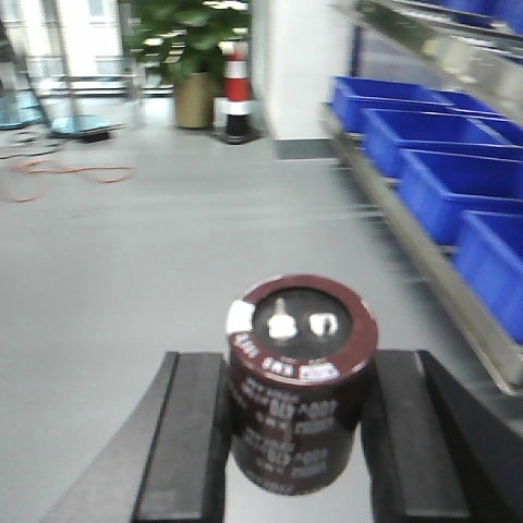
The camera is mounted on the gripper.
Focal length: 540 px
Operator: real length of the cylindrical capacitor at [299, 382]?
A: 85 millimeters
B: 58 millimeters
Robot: B
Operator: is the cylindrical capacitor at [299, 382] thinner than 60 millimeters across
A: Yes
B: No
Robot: A
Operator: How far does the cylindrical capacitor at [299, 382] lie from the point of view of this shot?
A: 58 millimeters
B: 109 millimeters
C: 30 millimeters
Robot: B
